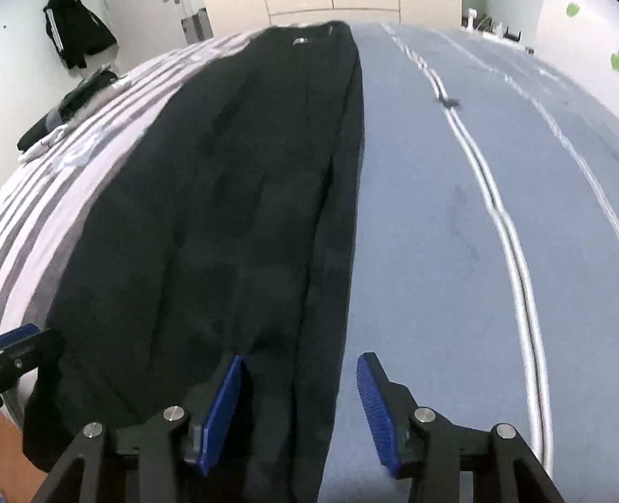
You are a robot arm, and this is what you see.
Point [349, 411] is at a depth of 11cm.
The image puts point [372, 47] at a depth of 52cm.
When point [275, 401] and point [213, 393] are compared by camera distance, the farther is point [275, 401].
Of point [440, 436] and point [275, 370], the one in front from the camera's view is point [440, 436].
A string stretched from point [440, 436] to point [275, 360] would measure 8cm.
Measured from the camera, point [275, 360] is 12cm away.
